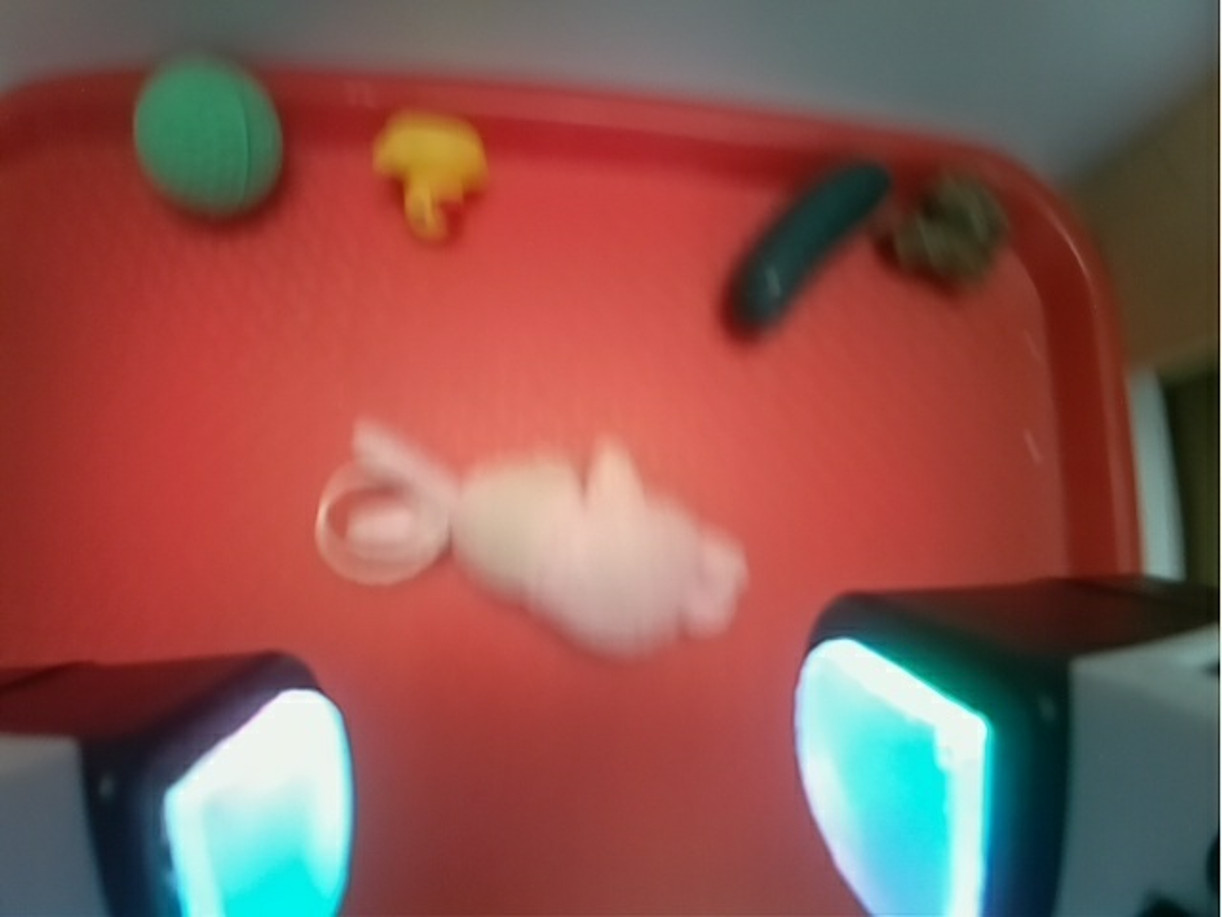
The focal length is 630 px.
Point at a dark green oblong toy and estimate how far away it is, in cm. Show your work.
Pixel: (825, 214)
Opposite edges: (778, 219), (823, 258)
Apparent span = √((823 - 778)² + (258 - 219)²) = 60 px
Actual span ≈ 1.8 cm
Distance from the camera = focal length · actual span / apparent span = 630 · 1.8 / 60 = 18.9 cm
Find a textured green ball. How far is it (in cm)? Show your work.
Pixel: (210, 148)
Opposite edges: (136, 137), (281, 137)
Apparent span = 281 - 136 = 145 px
Actual span ≈ 4.0 cm
Distance from the camera = focal length · actual span / apparent span = 630 · 4.0 / 145 = 17.4 cm
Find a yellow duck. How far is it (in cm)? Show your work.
Pixel: (430, 151)
Opposite edges: (405, 185), (479, 141)
Apparent span = √((479 - 405)² + (185 - 141)²) = 86 px
Actual span ≈ 2.6 cm
Distance from the camera = focal length · actual span / apparent span = 630 · 2.6 / 86 = 19.0 cm
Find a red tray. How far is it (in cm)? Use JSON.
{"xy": [919, 434], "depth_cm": 20.1}
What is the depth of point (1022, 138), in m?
0.203
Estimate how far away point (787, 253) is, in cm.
18.5
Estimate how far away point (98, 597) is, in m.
0.168
